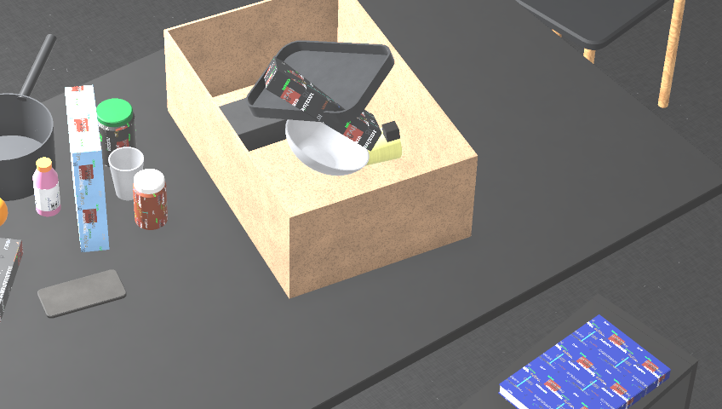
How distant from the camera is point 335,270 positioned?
4258mm

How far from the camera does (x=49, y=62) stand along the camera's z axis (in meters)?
6.044

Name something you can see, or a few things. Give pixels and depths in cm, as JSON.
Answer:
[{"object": "tray", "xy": [329, 73], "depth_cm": 440.0}, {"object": "cup", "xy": [125, 169], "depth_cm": 444.0}]

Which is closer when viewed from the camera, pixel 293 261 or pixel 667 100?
pixel 293 261

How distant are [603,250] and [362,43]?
2.228 ft

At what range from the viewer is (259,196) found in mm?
4226

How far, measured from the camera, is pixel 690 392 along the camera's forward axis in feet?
12.810

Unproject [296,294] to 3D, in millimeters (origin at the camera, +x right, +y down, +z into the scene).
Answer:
(-124, 174, 4250)

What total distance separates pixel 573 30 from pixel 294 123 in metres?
1.279

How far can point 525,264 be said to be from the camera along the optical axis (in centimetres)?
433.1

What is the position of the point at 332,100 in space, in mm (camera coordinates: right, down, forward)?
(-56, -202, 4302)

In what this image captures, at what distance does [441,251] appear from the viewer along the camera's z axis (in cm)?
435.0

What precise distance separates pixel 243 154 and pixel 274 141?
1.050ft

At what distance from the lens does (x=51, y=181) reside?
170.63 inches

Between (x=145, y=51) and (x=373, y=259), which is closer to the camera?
(x=373, y=259)

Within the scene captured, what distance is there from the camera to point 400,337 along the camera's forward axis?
4.183m

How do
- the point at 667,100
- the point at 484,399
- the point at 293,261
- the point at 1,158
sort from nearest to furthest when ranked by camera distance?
1. the point at 484,399
2. the point at 293,261
3. the point at 1,158
4. the point at 667,100

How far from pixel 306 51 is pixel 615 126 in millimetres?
678
